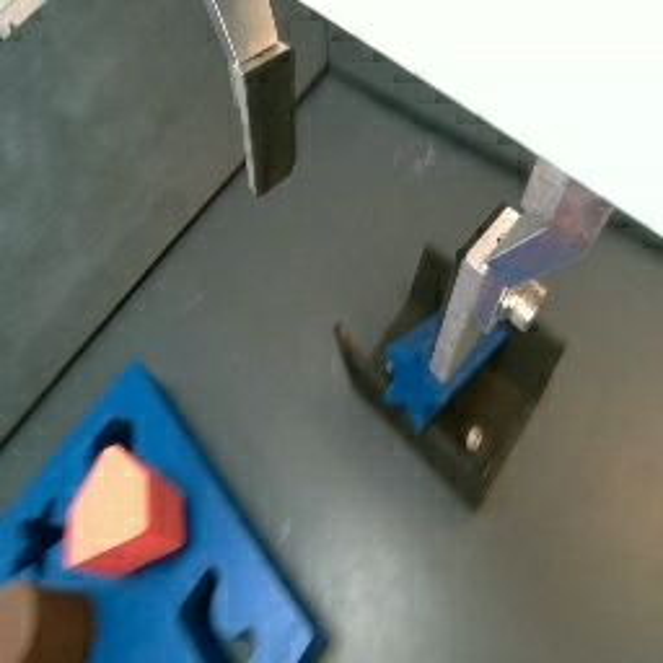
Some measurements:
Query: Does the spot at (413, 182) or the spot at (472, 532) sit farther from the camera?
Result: the spot at (413, 182)
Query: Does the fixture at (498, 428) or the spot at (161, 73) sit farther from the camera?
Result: the spot at (161, 73)
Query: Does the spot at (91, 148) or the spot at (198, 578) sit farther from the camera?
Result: the spot at (91, 148)
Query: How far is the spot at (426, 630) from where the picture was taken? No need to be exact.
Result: roughly 268 millimeters
